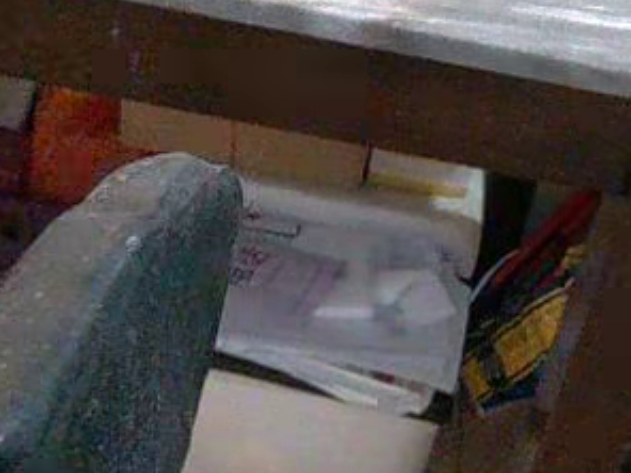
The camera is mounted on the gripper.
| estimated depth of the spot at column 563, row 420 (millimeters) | 624 |
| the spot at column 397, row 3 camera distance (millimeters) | 465 |
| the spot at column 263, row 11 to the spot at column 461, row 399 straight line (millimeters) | 818 |
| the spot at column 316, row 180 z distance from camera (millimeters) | 1063 |
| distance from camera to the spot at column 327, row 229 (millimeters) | 1028 |
